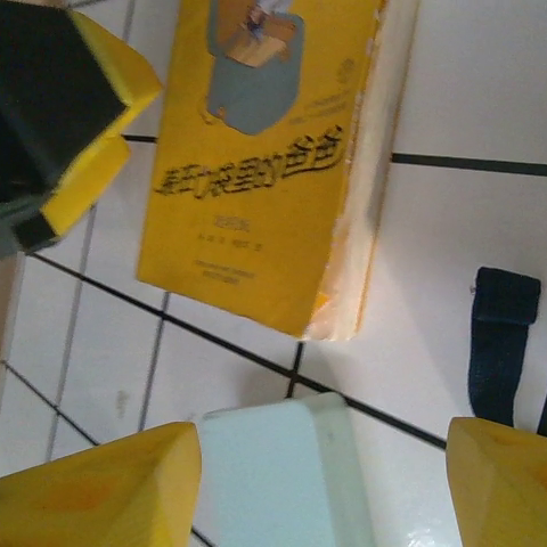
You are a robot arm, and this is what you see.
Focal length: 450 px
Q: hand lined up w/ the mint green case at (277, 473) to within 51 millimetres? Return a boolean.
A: False
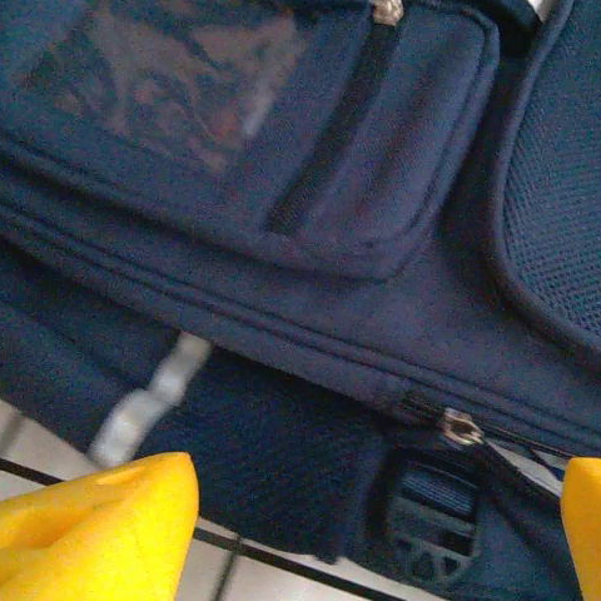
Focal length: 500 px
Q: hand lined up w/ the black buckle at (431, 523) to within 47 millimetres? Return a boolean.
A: False
